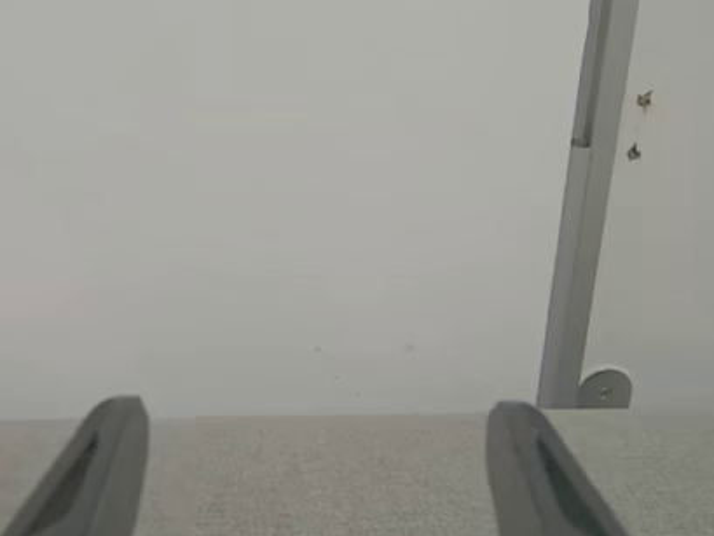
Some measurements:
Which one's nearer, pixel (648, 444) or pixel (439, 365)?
Pixel (648, 444).
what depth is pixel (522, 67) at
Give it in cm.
54.3 centimetres.
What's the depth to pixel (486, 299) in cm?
61.0 centimetres.
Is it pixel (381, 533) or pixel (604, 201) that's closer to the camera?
Pixel (381, 533).
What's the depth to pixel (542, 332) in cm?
62.8 centimetres.
